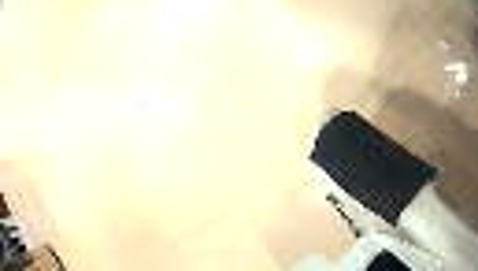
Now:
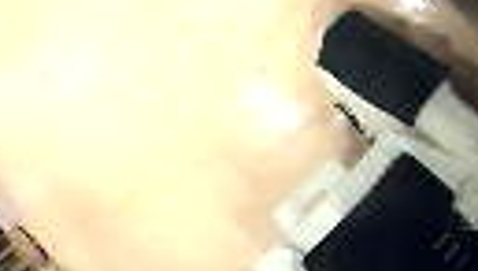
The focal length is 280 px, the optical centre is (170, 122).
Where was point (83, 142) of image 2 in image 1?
[155, 173]
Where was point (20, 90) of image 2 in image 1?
[99, 116]
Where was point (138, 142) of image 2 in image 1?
[215, 180]
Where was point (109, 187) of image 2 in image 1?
[169, 220]
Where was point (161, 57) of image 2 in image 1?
[258, 105]
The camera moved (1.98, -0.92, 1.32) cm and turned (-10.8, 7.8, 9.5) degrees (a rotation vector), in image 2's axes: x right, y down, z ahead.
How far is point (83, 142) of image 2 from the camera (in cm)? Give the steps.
Match in image 1: (155, 173)
Lens distortion: small
Corrected for the turn = (155, 173) rotated by (10.8, -7.8, -9.5) degrees = (121, 125)
Shift in x = 121 - 83 = 38 px
Pixels from centre = 121 - 170 = -49 px
Depth = (focal length * move right - pixels from centre * move ahead) / shift = (280 * 1.98 - (-49) * 1.32) / 38 = (554.4 - (-64.68)) / 38 = 619.08 / 38 = 16.3 cm
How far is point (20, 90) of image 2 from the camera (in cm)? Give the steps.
Match in image 1: (99, 116)
Lens distortion: too large to triangulate
Depth ≈ 17.4 cm
